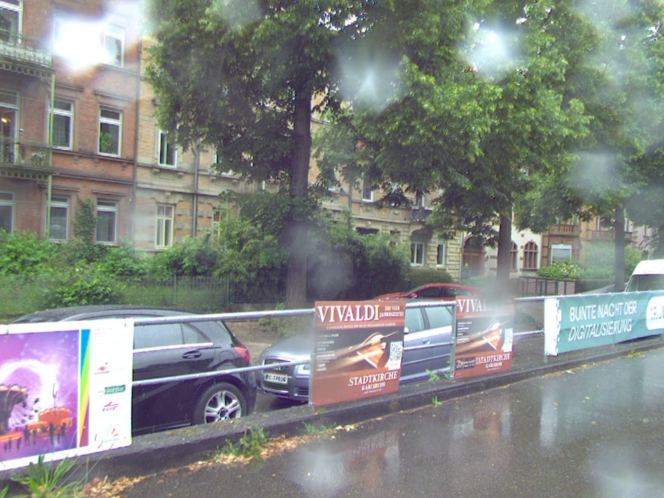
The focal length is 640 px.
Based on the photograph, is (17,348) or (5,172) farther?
(5,172)

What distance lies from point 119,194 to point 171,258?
5061 mm

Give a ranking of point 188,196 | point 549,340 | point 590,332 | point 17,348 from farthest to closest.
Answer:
1. point 188,196
2. point 590,332
3. point 549,340
4. point 17,348

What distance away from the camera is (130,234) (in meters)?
27.0

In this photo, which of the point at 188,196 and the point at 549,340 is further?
the point at 188,196

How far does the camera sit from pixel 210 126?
16.5 m

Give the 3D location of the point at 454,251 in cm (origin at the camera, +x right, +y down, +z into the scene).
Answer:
(832, 18, 4435)

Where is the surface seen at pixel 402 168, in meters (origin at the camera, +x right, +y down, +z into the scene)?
(1.48, -1.65, 13.84)

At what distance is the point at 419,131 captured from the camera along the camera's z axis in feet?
39.1

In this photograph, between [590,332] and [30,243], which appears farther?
[30,243]

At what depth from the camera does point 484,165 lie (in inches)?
636

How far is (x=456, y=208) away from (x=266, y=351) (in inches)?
783

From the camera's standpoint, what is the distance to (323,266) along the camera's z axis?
25.0 m

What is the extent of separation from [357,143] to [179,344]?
1817 centimetres

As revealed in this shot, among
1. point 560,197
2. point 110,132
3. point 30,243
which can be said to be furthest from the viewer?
point 560,197

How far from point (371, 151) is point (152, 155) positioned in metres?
9.60

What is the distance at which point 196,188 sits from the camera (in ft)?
95.5

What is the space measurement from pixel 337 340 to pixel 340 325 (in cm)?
13

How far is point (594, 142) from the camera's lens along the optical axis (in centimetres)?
2154

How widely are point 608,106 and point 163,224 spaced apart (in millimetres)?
18403

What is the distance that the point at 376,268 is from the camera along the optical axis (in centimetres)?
2771

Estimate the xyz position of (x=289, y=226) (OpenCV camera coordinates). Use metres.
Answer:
(-1.05, -0.53, 15.67)

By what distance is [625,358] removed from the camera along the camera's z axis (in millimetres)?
9094
